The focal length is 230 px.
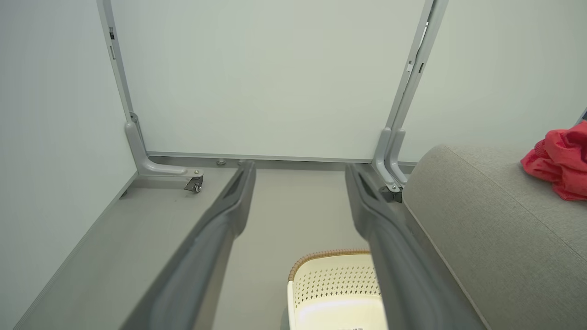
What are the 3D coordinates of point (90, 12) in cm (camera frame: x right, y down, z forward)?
(-46.8, -33.7, 48.4)

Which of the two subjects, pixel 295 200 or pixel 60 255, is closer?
pixel 60 255

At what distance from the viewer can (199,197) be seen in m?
0.78

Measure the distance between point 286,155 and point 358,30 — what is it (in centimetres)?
51.1

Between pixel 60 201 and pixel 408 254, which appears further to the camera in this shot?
pixel 60 201

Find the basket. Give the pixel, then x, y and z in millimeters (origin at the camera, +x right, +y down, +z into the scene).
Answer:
[335,286], at (96, 301, 523)

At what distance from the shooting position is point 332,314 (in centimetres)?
50.6

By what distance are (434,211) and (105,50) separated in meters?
0.94

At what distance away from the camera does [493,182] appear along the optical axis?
46.3 centimetres

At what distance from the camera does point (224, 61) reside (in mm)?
712

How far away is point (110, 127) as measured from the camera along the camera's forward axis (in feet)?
1.94

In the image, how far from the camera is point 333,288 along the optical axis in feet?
1.72

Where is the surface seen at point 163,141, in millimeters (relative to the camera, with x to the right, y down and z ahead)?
(-486, -65, 826)

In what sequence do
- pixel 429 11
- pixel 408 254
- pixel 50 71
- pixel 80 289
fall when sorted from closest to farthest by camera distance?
pixel 408 254
pixel 50 71
pixel 80 289
pixel 429 11

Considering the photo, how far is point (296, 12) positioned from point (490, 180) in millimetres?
670

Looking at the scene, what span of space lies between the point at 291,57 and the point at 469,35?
0.63 meters

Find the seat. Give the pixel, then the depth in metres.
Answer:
(486, 220), 0.441 metres

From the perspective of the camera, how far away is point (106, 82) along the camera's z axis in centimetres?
55.9

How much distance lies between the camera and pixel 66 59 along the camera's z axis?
431 millimetres
